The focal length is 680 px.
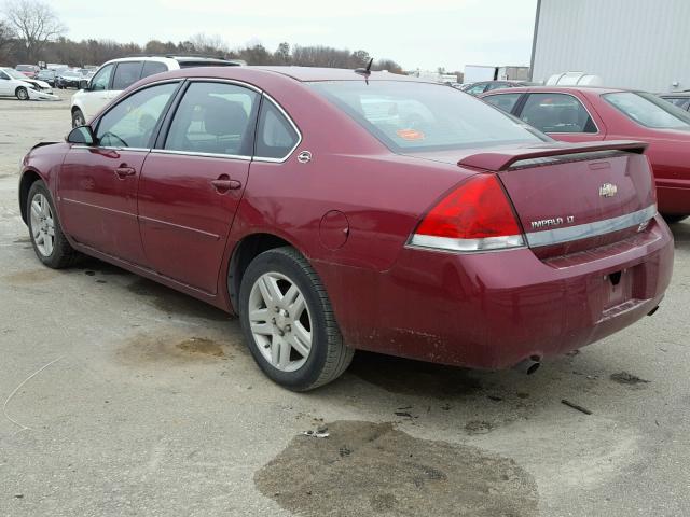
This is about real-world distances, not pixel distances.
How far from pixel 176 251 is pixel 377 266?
156cm

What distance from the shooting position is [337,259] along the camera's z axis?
2.94 metres

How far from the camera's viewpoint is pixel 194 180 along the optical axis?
371 cm

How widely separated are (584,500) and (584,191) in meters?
1.25

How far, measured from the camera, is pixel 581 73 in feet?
67.5

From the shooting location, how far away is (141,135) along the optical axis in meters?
4.30

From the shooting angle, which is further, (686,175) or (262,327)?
(686,175)

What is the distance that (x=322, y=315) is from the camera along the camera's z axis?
3.08m

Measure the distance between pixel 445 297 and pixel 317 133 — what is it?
1.07 meters

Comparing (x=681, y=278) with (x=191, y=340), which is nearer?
(x=191, y=340)

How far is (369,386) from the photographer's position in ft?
11.4

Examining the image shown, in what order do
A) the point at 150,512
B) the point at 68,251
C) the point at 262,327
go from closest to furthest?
1. the point at 150,512
2. the point at 262,327
3. the point at 68,251

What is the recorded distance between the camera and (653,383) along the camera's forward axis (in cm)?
352

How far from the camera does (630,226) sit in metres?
3.18

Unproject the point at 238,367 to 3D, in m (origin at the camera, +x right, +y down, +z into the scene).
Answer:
(-0.57, 0.59, 3.66)

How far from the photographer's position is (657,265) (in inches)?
128

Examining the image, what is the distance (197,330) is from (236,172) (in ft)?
3.91

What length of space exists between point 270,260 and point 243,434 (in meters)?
0.83

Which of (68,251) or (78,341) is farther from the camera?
(68,251)

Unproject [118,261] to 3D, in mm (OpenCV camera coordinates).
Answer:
(-1512, 18, 4555)

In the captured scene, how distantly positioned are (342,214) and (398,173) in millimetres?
298

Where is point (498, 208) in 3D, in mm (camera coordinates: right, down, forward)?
(595, -194, 2648)

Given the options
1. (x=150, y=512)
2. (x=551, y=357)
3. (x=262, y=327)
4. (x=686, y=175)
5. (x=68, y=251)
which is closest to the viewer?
(x=150, y=512)
